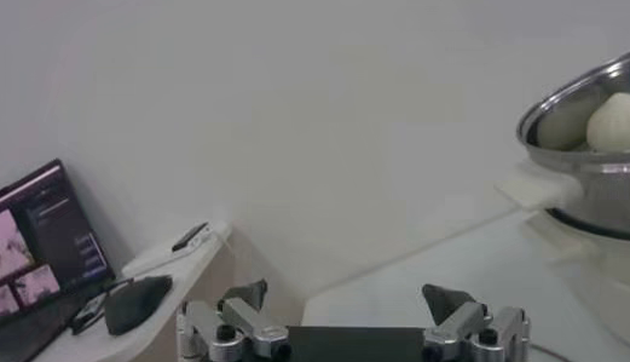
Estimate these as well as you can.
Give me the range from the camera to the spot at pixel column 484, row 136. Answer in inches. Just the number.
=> 25.7
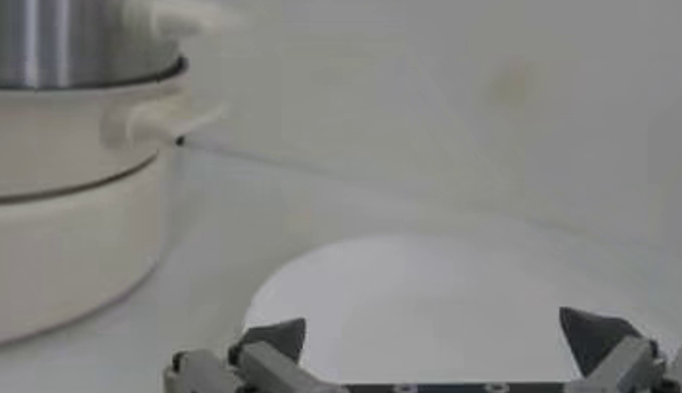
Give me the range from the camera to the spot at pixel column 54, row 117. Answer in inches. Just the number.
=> 13.3
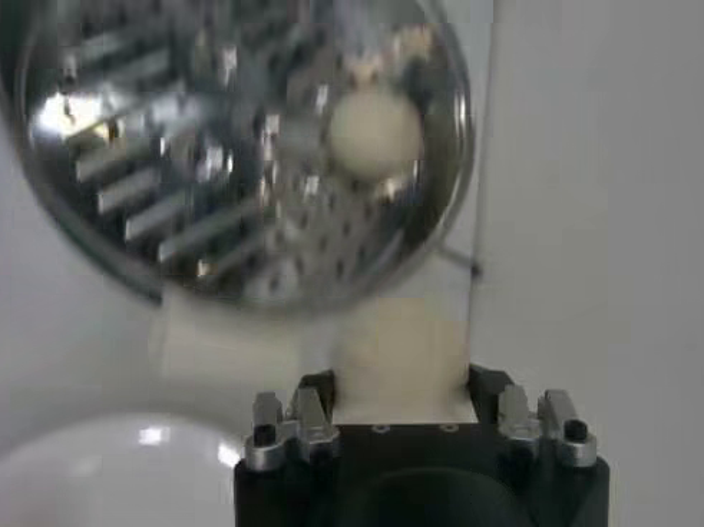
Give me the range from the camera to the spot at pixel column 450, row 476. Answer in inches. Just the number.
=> 5.3
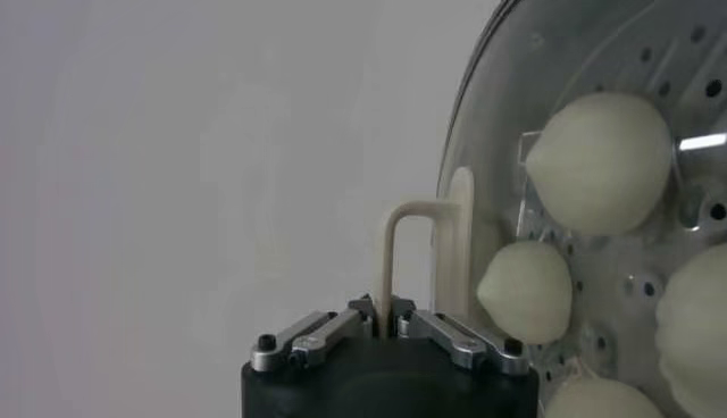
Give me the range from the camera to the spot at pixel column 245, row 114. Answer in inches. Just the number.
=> 18.4
